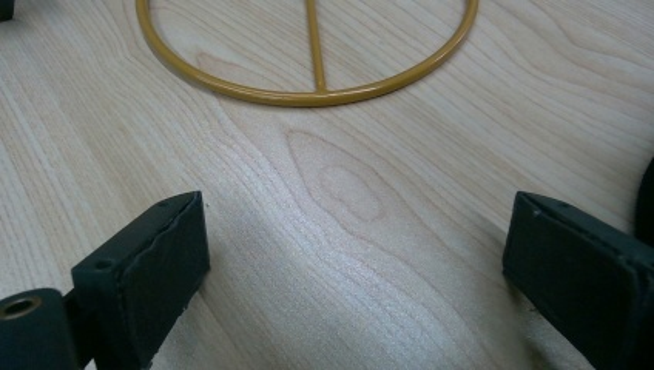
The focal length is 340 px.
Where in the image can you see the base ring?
(309, 96)

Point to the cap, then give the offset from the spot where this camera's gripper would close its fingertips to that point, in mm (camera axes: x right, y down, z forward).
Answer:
[645, 202], offset (90, -1, -9)

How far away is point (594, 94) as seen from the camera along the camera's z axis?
0.128 m

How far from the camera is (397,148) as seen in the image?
11.6 centimetres

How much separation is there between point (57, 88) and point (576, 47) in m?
0.211

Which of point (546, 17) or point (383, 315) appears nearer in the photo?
point (383, 315)

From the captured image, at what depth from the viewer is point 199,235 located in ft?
0.265

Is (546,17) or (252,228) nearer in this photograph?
(252,228)

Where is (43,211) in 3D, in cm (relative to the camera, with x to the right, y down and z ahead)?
(-8.9, 0.9, 10.5)

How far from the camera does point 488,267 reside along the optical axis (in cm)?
9.7

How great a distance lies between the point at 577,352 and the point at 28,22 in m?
0.236

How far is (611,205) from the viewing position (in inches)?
4.17

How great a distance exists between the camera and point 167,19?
0.488 feet

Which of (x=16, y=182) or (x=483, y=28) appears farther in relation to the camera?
(x=483, y=28)

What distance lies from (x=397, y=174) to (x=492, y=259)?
0.125 ft

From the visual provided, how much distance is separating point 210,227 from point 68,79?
90 mm

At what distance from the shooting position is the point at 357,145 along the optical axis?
4.61 inches

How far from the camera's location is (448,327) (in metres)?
0.089

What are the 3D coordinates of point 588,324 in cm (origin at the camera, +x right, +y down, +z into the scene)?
(4.9, 2.6, 6.2)
